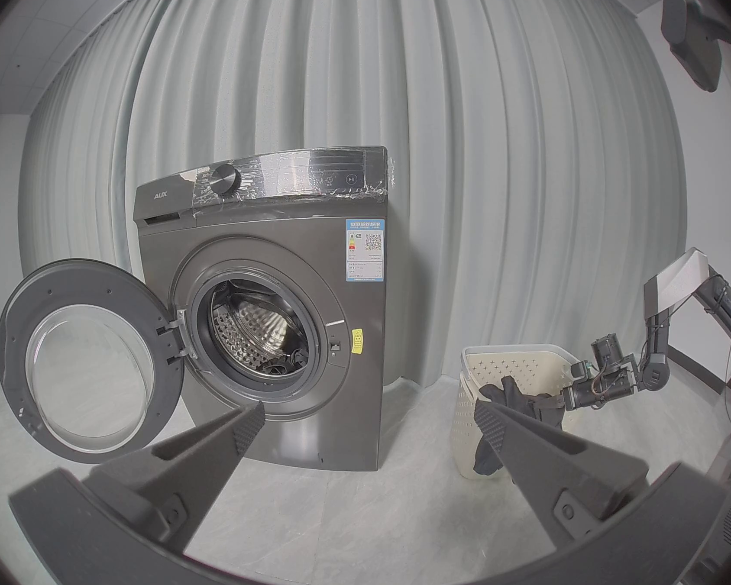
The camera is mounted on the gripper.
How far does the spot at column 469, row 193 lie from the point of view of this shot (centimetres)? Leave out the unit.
79
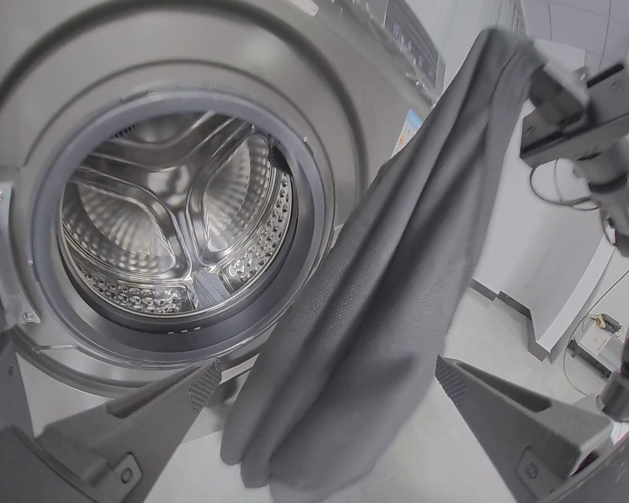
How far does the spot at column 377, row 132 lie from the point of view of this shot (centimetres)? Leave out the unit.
27
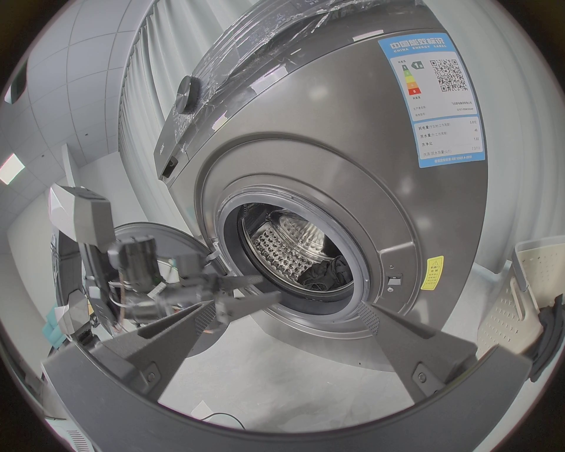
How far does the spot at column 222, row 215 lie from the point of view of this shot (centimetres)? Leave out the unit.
29
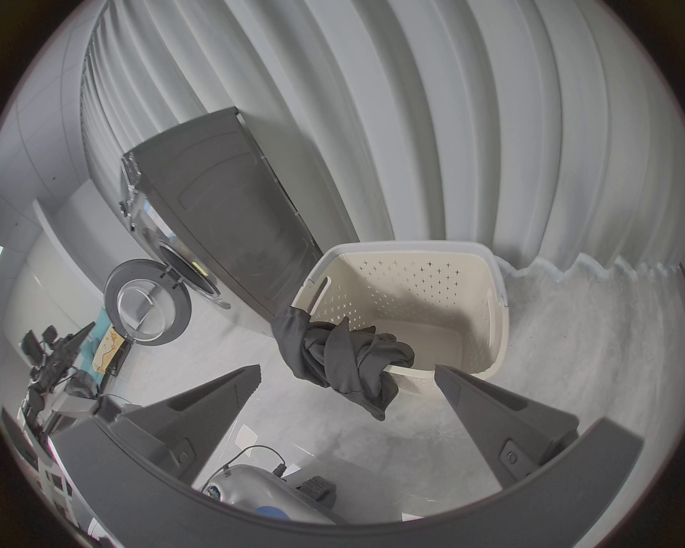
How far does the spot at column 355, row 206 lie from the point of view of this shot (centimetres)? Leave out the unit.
63
